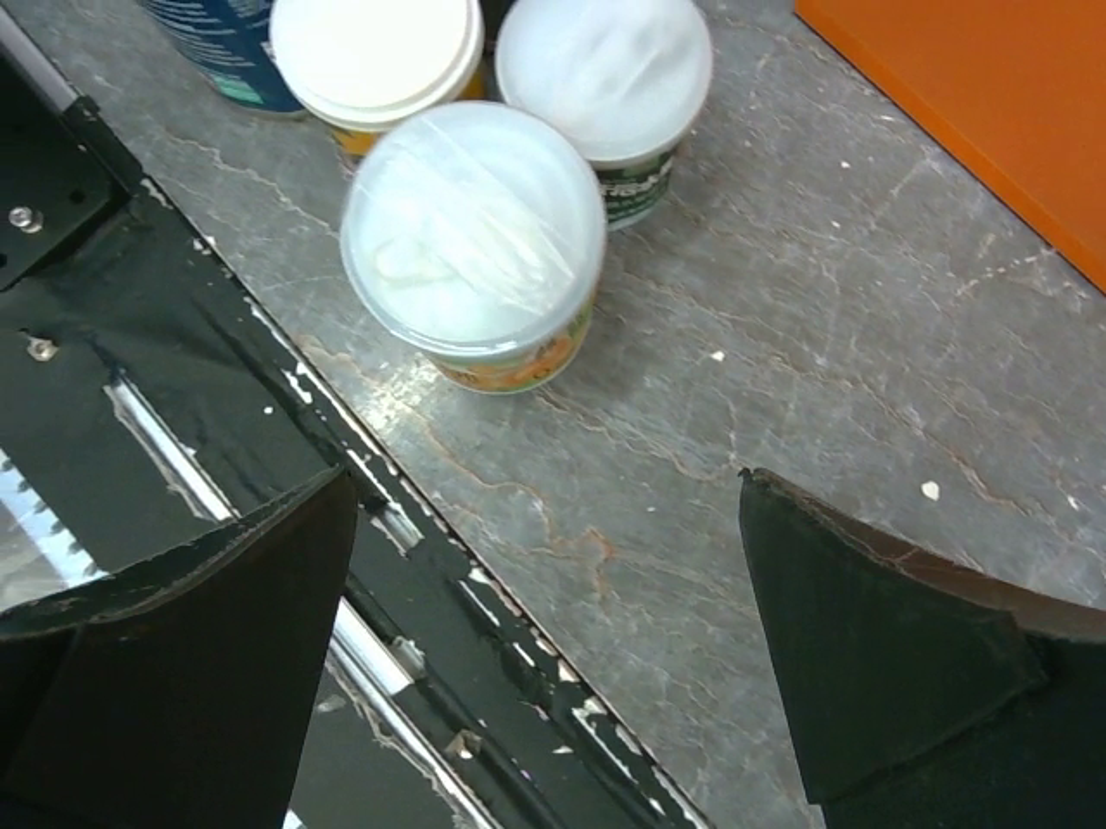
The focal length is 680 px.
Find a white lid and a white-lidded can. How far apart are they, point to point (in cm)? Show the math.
White lid: pixel (612, 69), depth ≈ 20.9 cm
White-lidded can: pixel (367, 64), depth ≈ 20.6 cm
Gap in the image plane ≈ 7.6 cm
Depth gap = 20.9 − 20.6 = 0.3 cm
Distance = √(gap in the image plane² + depth gap²) = √(7.6² + 0.3²) = 7.6 cm
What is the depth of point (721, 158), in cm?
27.8
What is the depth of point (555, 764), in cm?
25.4
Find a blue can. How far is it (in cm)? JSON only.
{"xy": [220, 35], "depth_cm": 22.9}
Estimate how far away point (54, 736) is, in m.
0.06
